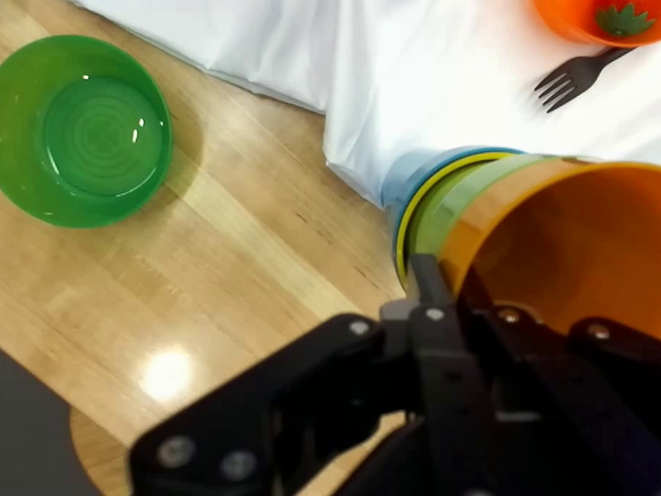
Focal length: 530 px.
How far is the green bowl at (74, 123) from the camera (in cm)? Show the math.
Real size ≈ 12.0 cm
Edge pixels: (9, 198), (141, 66)
Size in pixels = √((141 − 9)² + (198 − 66)²) = 187 px
Depth = focal length × real size ÷ size in pixels = 530 × 12.0 ÷ 187 = 34.0 cm
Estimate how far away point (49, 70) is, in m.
0.348
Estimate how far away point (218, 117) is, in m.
0.380
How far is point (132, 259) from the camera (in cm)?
39.2
